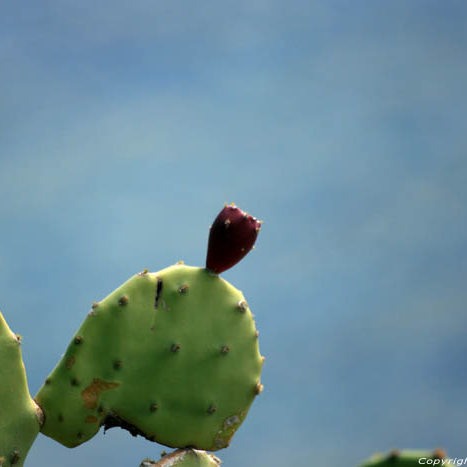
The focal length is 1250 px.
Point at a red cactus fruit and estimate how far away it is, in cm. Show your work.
Location: (230, 238)
Edges: (213, 271), (244, 212)
Apparent size = sqrt((244 - 213)^2 + (271 - 212)^2) = 67 px
Real size ≈ 5.5 cm
Depth = focal length * real size / apparent size = 1250 * 5.5 / 67 = 102.6 cm
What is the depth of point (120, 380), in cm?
102.4
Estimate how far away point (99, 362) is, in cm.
102.4
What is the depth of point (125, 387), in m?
1.02
